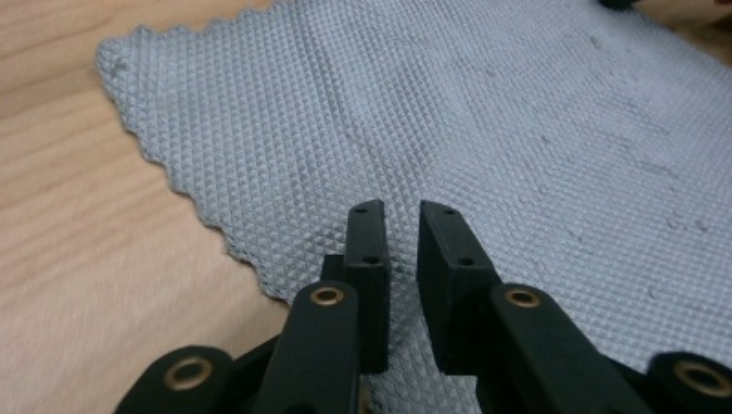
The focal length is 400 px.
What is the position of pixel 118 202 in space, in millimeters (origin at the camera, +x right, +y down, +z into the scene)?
(-68, -1, 108)

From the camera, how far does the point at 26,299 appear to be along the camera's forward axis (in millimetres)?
92

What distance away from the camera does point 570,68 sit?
17.7 centimetres

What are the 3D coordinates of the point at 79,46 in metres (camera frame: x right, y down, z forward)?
(-0.095, -0.053, 0.131)

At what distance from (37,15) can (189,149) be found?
0.249 feet

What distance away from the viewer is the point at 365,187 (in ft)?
0.386

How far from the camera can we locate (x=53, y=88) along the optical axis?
0.121 metres

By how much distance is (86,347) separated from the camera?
0.294 ft

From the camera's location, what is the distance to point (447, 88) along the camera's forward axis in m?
0.153

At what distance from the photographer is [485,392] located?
0.072 metres

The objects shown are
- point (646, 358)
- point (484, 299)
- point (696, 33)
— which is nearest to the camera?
point (484, 299)

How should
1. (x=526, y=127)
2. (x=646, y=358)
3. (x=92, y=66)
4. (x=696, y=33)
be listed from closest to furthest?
1. (x=646, y=358)
2. (x=92, y=66)
3. (x=526, y=127)
4. (x=696, y=33)

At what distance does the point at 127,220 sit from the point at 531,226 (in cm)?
12.1

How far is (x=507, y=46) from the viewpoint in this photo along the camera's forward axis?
0.175 m

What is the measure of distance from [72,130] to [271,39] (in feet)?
0.242

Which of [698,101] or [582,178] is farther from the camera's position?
[698,101]

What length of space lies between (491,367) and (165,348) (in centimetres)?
7.3

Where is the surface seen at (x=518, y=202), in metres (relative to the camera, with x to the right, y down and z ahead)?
(0.052, -0.002, 0.135)

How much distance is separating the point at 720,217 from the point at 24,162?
232 millimetres

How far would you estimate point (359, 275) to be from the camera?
7.3 cm

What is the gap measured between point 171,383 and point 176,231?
62mm

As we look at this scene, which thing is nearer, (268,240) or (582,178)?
(268,240)

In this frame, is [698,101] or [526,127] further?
[698,101]
